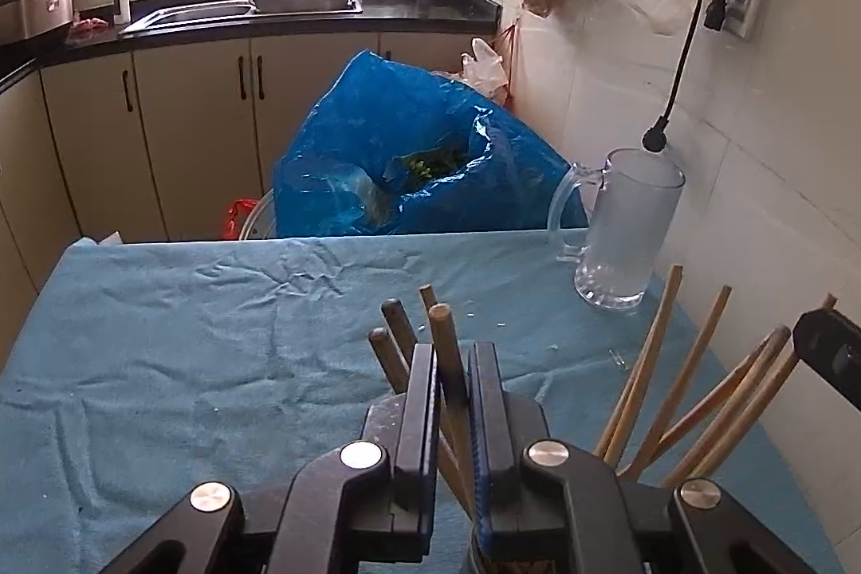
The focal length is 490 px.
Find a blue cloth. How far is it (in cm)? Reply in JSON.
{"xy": [160, 368], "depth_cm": 35.5}
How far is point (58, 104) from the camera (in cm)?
111.0
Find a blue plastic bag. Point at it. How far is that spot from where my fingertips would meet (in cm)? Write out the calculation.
Where the fingertips would meet: pixel (453, 358), depth: about 13.1 cm
Blue plastic bag: pixel (372, 156), depth: about 77.0 cm
Ahead = object depth - fingertip depth = 77.0 - 13.1 = 63.9 cm
Right of the fingertips: about -13.1 cm
Down from the fingertips: about -15.4 cm
Distance = sqrt(ahead^2 + right^2 + down^2) = sqrt(63.9^2 + (-13.1)^2 + (-15.4)^2) = 67.0 cm
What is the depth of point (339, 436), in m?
0.34
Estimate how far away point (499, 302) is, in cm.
48.1
